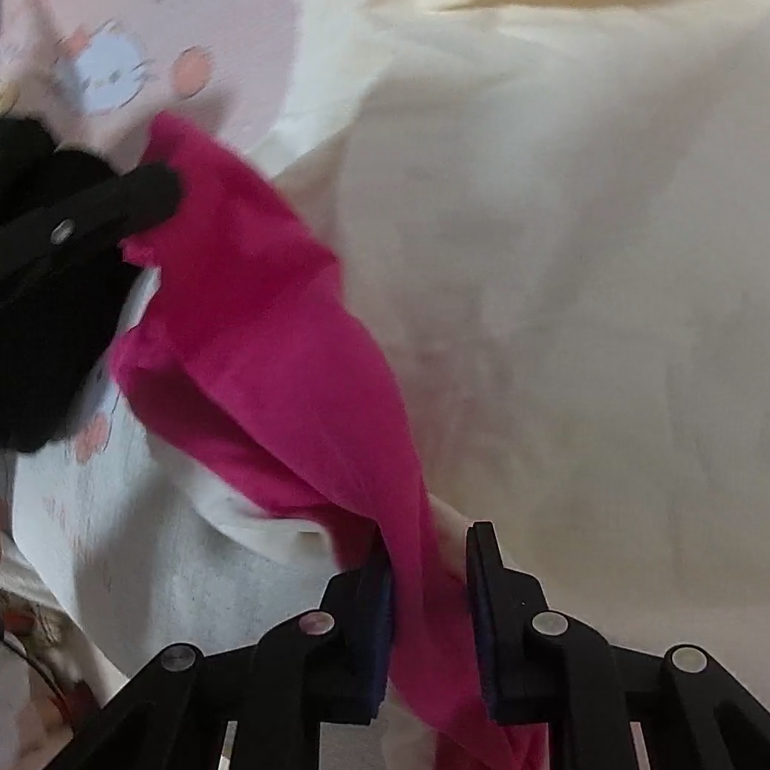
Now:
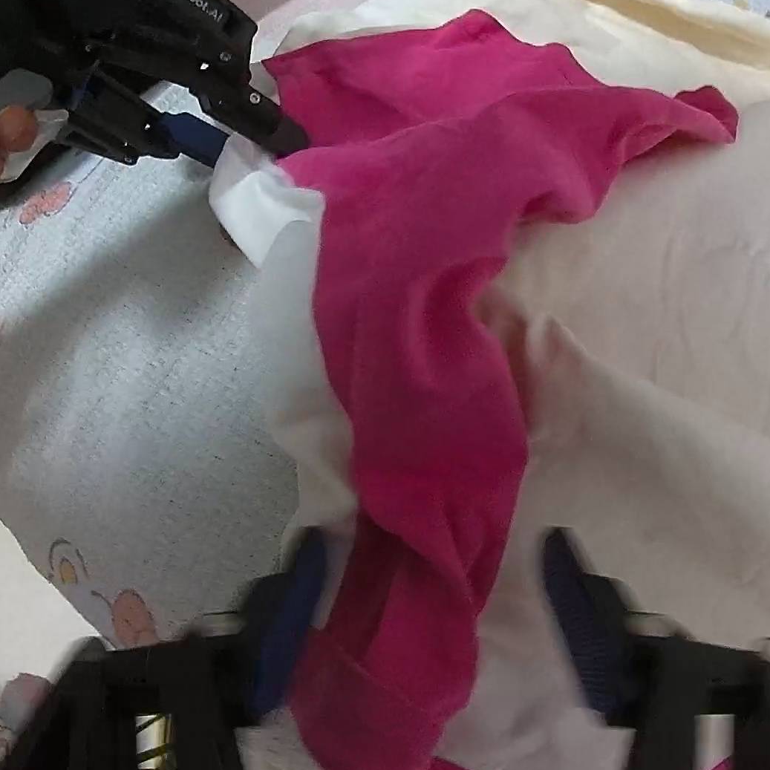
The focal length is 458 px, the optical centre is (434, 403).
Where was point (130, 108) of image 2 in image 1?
moved
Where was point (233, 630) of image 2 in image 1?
on the gripper
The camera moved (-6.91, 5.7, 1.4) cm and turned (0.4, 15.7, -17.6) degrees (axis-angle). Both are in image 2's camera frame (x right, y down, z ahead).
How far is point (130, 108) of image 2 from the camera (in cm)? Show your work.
Same point in image 1: it moved, so can't triangulate
Depth ≈ 9.5 cm
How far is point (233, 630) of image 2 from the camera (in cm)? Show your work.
Same point in image 1: it moves with the camera, so can't triangulate
Depth ≈ 7.0 cm
